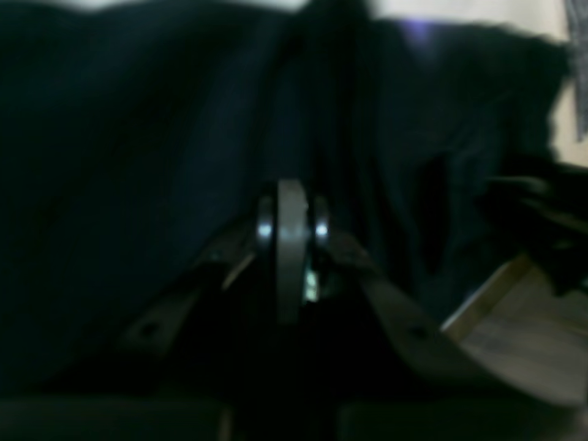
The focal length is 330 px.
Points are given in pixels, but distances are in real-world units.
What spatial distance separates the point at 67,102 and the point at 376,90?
180 mm

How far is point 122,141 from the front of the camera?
0.136 metres

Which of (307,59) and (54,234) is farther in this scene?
(307,59)

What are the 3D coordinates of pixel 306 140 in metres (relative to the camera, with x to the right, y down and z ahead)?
(0.007, -0.047, 0.199)

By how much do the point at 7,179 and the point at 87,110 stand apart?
3.8cm

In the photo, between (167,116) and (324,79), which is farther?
(324,79)

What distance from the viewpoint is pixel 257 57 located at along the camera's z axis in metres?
0.170

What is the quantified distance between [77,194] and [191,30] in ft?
0.281

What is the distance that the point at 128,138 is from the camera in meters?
0.137

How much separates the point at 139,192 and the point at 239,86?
0.235ft

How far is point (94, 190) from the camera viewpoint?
131mm

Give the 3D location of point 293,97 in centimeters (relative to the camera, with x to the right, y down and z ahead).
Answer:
(0.0, -7.0, 19.0)

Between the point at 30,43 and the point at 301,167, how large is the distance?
0.132 metres

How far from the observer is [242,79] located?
16.7 centimetres

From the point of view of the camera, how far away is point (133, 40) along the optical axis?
13.3 cm

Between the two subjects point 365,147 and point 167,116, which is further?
point 365,147

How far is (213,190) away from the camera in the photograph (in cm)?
16.3

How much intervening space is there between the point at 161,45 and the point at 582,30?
1.830 ft

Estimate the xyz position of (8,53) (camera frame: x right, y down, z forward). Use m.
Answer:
(-0.098, -0.057, 0.110)

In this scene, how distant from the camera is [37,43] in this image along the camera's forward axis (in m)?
0.114

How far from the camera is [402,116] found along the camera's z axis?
24.4 centimetres
